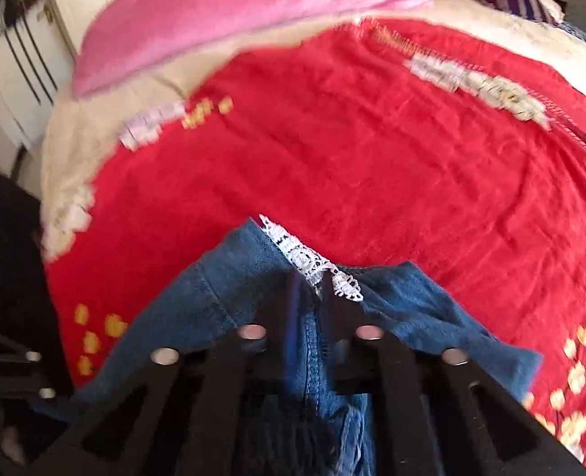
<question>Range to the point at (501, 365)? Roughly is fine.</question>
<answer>0.09 metres</answer>
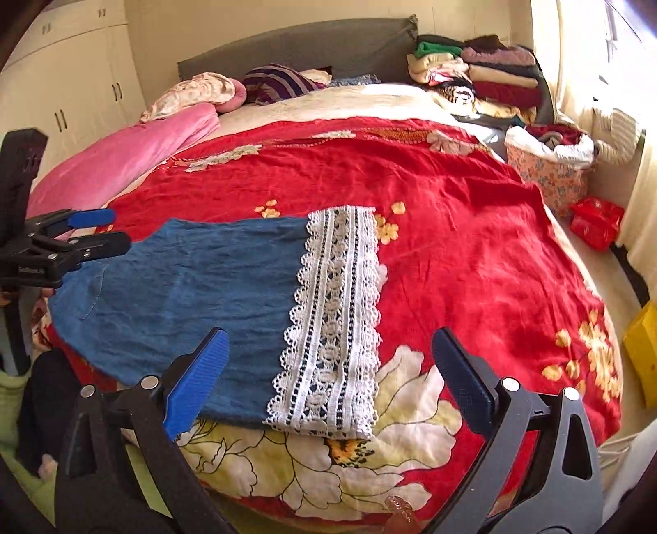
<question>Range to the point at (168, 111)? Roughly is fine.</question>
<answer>0.93 metres</answer>
